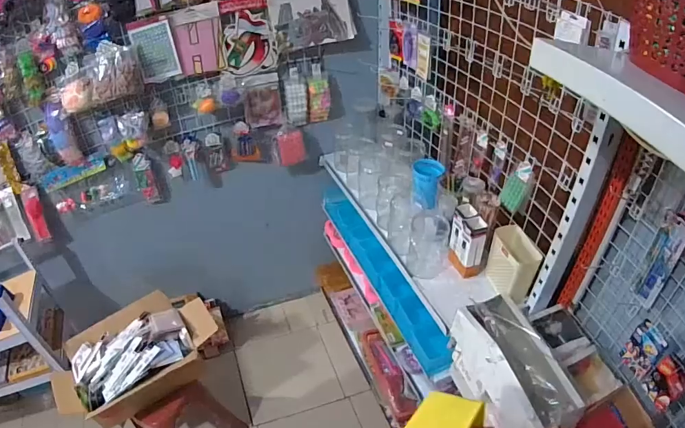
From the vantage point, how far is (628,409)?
2.584 ft

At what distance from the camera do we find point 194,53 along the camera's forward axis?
1190 mm

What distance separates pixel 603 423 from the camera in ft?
3.168

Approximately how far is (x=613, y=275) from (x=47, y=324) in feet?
5.920

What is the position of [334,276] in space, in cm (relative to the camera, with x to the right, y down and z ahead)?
(-3.6, 27.4, 186.6)

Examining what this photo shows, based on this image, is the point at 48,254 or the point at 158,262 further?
the point at 158,262

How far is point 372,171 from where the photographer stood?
1268 millimetres

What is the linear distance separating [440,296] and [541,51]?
638 millimetres

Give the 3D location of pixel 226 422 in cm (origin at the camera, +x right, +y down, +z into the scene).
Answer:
(-46.8, 81.6, 149.8)

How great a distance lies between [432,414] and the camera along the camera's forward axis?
464mm

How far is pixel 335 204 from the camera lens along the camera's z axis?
161.6 centimetres

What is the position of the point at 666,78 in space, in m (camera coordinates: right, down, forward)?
(0.459, -0.220, 0.459)

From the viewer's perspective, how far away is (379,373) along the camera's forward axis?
1424mm

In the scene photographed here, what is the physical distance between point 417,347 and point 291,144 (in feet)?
2.696

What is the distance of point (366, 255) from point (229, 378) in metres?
0.869

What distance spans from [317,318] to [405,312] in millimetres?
760

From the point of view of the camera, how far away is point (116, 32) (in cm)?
104.8

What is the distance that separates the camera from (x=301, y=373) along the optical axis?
172.2 cm

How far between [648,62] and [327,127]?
3.856 ft
